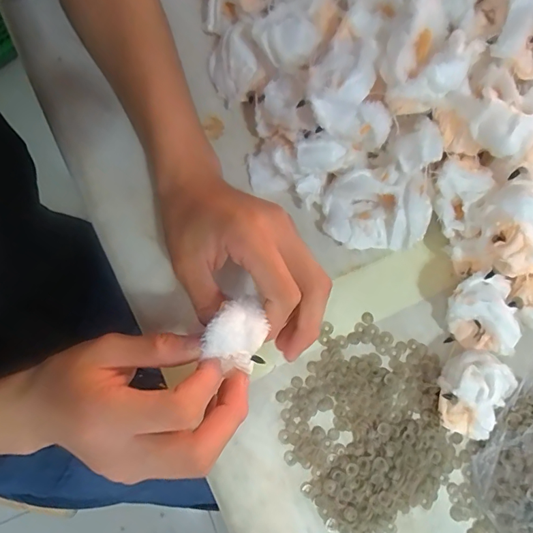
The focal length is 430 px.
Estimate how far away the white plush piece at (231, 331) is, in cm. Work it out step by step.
Opposite edges: (257, 300), (223, 370)
True size: about 4.6 cm
Apparent size = sqrt((257 - 223)^2 + (370 - 300)^2) = 78 px
Depth = focal length * true size / apparent size = 430 * 4.6 / 78 = 25.4 cm
